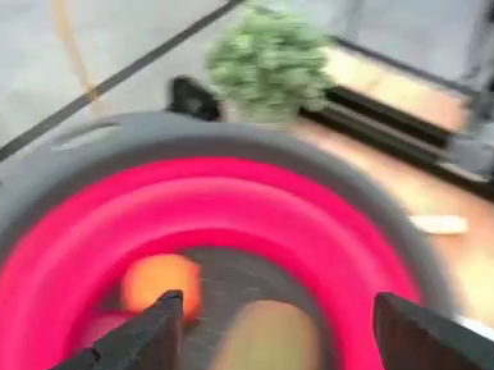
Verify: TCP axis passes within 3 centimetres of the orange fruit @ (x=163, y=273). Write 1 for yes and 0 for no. 0
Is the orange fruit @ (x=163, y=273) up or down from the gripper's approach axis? down
